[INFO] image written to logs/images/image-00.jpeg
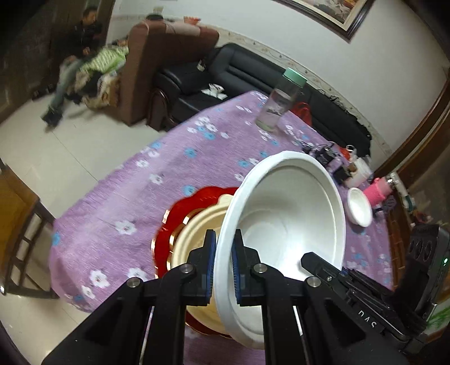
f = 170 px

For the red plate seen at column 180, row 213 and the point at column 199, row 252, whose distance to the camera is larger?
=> the red plate seen at column 180, row 213
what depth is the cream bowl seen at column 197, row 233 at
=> 16 centimetres
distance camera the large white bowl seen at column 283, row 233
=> 17 centimetres
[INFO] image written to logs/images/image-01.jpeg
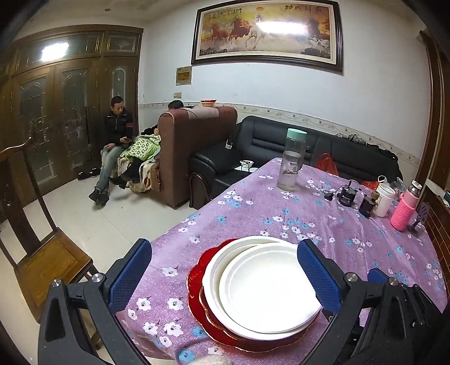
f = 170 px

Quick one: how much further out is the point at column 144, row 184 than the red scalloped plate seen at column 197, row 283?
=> 140 centimetres
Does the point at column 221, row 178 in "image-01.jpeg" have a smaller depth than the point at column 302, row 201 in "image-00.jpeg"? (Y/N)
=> N
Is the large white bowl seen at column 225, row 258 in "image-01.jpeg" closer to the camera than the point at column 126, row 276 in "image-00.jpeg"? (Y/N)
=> N
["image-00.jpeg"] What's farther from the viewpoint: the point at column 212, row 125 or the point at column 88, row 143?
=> the point at column 88, row 143
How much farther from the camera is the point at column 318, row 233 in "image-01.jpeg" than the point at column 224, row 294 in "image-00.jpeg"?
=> 31 centimetres
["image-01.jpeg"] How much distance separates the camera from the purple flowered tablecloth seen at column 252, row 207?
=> 46 centimetres
